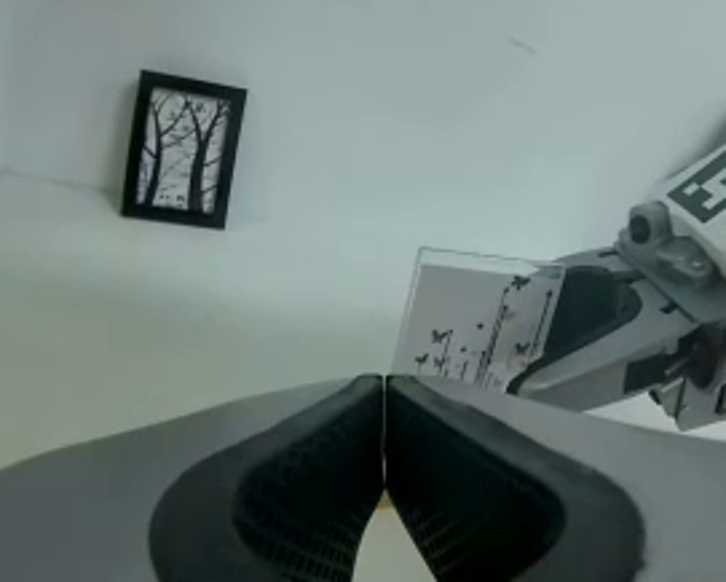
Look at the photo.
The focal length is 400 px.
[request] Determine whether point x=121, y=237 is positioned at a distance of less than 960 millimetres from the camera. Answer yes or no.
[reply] Yes.
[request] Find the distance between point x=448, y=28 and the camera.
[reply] 371 millimetres.
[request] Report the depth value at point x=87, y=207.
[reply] 396 millimetres.
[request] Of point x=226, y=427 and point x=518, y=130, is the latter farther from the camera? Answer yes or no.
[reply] Yes.
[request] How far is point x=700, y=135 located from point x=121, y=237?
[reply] 853 millimetres.
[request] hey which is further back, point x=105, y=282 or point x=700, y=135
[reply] Point x=700, y=135.
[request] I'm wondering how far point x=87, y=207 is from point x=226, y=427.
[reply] 427 millimetres.
